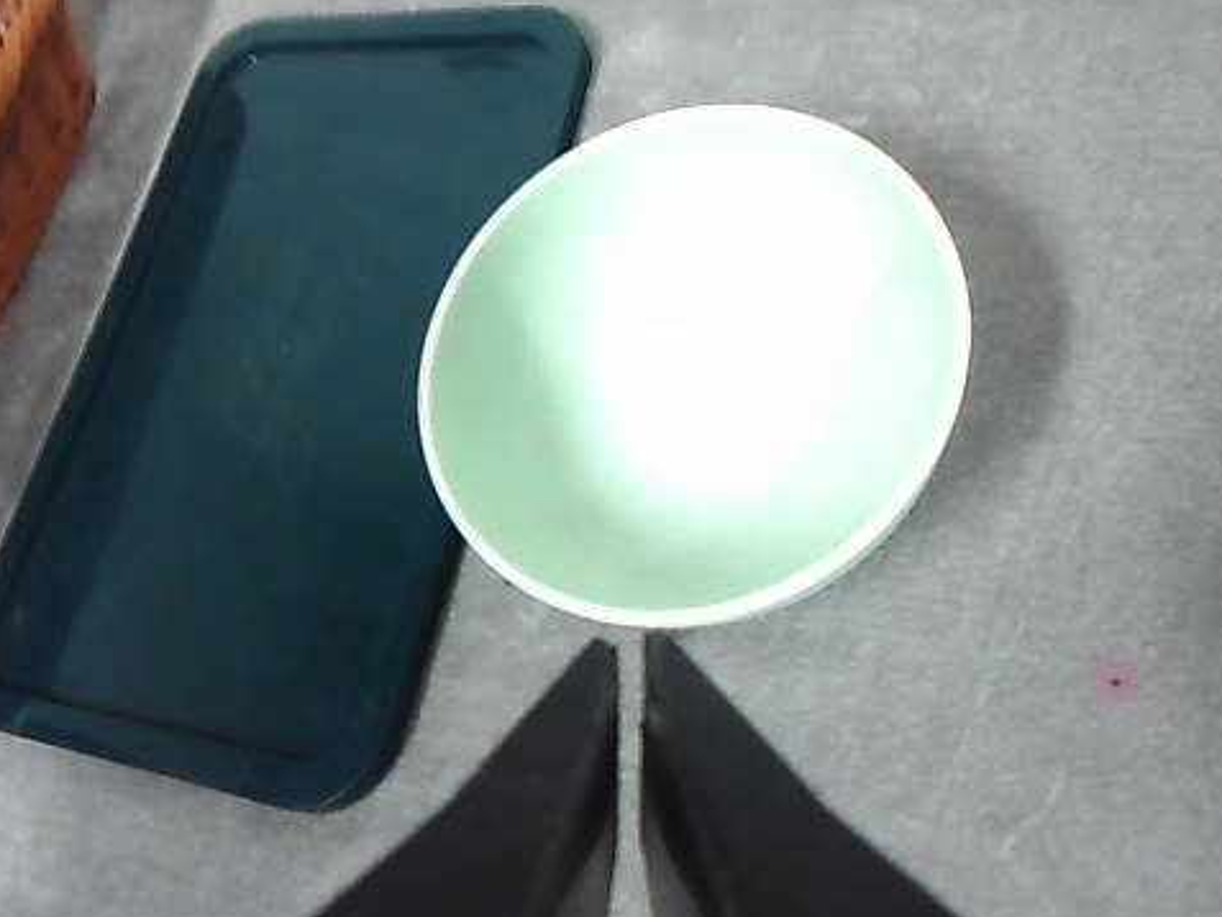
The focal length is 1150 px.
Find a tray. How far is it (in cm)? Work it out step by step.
Location: (275, 388)
Edges: (160, 773), (383, 13)
Span in pixels = sqrt((383 - 160)^2 + (773 - 13)^2) = 792 px
True span: about 26.9 cm
Distance from the camera = focal length * true span / span in pixels = 1150 * 26.9 / 792 = 39.1 cm
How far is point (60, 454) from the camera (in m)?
0.395
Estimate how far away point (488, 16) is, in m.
0.408
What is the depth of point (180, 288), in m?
0.411
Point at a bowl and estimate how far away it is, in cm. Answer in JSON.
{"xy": [695, 362], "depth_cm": 34.1}
